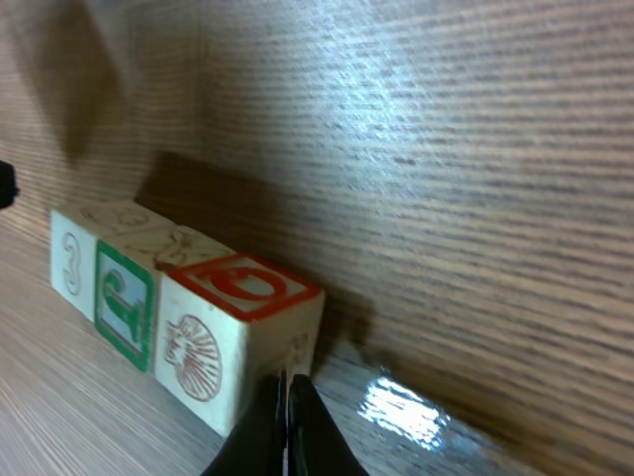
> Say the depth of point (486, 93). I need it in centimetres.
8.3 centimetres
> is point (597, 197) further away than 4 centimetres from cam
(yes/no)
yes
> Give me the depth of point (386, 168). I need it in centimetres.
9.7 centimetres
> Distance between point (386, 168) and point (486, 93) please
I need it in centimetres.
2.5 centimetres
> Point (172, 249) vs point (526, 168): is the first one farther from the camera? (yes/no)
yes
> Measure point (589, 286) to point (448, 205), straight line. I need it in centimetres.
2.9 centimetres
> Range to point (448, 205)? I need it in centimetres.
9.1 centimetres
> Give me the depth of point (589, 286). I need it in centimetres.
7.9 centimetres
